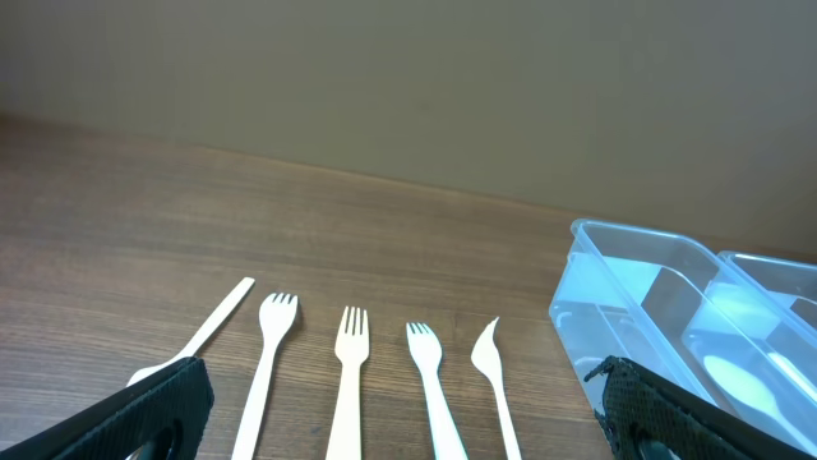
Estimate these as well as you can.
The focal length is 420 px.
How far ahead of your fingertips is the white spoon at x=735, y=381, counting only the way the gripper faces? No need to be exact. Something like 0.19 metres.
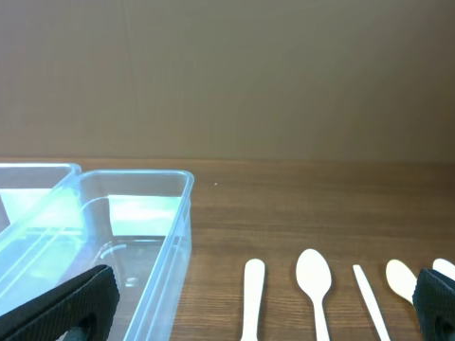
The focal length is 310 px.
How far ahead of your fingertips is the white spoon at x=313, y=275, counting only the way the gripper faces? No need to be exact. Something like 0.19 metres.
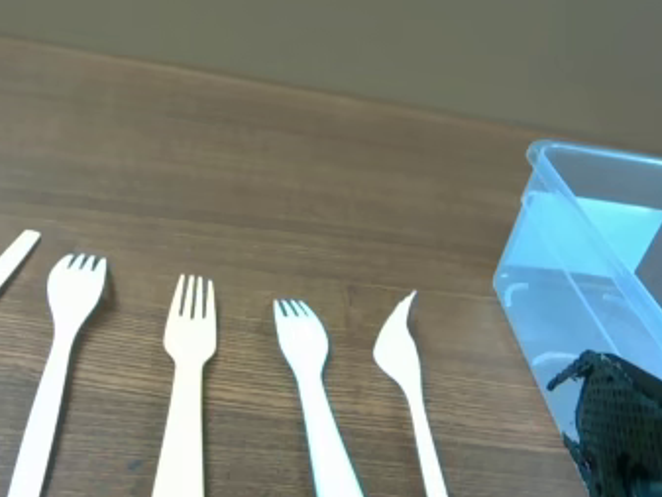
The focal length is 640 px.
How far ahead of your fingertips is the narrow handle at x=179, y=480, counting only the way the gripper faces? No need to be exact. Something like 0.10 metres.
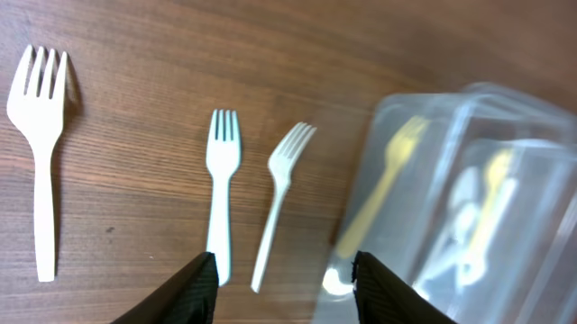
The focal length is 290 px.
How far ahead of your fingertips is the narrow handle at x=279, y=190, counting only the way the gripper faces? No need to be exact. Something like 0.16 metres.
